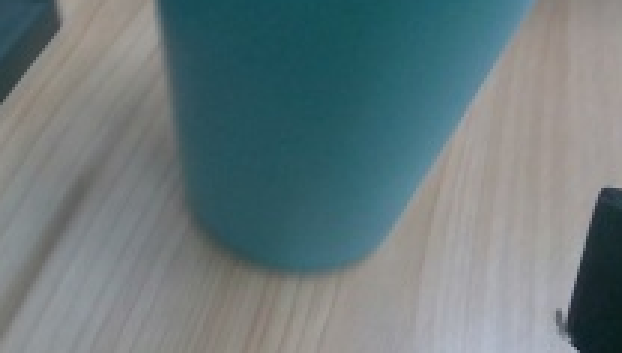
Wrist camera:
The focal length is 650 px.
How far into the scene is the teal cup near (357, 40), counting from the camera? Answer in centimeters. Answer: 10.2 centimeters, roughly.
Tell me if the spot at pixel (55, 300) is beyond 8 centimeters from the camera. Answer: Yes.
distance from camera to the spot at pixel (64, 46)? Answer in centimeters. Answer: 21.6 centimeters from the camera.
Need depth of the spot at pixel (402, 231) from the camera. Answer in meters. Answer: Roughly 0.186 meters from the viewpoint.
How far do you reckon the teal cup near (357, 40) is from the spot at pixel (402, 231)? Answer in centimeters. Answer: 9.4 centimeters
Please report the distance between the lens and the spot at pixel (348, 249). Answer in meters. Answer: That's 0.166 meters.
